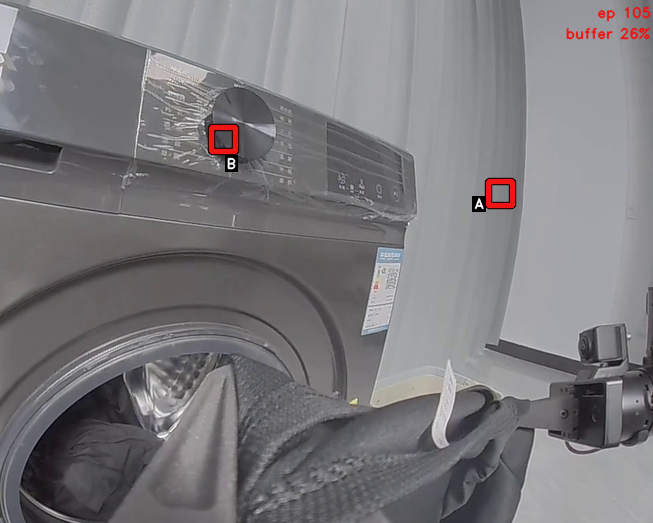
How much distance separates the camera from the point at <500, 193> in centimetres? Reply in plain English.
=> 204.2 centimeters from the camera.
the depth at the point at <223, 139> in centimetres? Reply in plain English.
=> Roughly 24.1 centimeters from the viewpoint.
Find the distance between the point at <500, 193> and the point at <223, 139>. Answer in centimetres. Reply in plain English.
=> roughly 213.3 centimeters
